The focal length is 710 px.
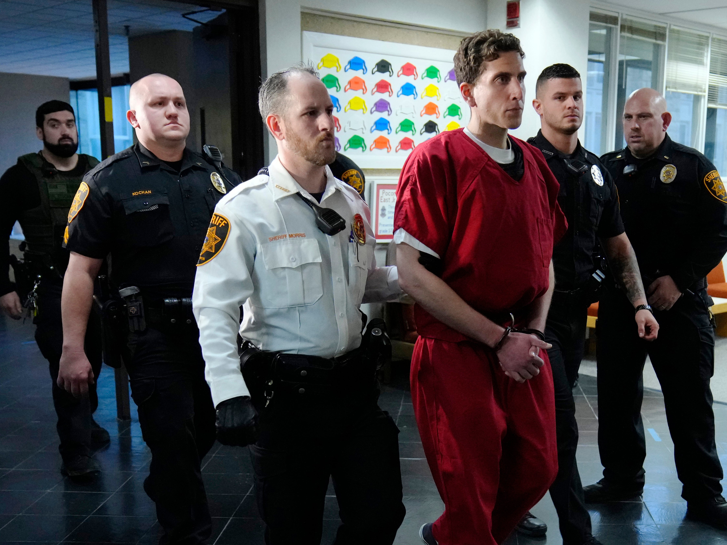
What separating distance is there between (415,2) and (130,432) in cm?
348

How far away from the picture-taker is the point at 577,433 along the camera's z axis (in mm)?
2336

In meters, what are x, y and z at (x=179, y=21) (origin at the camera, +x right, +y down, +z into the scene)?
(-1.76, -2.39, 6.79)

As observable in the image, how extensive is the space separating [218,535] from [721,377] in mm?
3942

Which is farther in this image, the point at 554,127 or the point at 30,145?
the point at 30,145

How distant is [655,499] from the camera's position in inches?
120

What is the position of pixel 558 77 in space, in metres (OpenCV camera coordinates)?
(0.68, -0.68, 2.47)

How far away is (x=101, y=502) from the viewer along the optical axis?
309 centimetres

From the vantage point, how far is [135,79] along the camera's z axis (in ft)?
24.5

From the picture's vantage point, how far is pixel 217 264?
171 cm

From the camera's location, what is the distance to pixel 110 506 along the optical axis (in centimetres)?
304

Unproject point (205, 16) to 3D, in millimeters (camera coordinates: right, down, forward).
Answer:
(-1136, -1844, 5111)

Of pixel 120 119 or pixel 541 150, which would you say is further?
pixel 120 119

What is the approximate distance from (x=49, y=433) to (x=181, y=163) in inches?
87.1

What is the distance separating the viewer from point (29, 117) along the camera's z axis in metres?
10.3

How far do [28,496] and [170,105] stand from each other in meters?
1.90

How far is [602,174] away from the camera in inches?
103

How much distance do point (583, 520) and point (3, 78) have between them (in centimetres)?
1033

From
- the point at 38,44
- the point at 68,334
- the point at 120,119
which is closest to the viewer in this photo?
the point at 68,334

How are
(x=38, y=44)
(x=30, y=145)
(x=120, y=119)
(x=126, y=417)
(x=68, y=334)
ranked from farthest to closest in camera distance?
(x=120, y=119) → (x=30, y=145) → (x=38, y=44) → (x=126, y=417) → (x=68, y=334)

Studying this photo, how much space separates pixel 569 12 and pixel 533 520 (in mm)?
4197

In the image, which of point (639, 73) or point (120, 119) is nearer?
point (639, 73)

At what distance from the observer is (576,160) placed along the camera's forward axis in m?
2.51
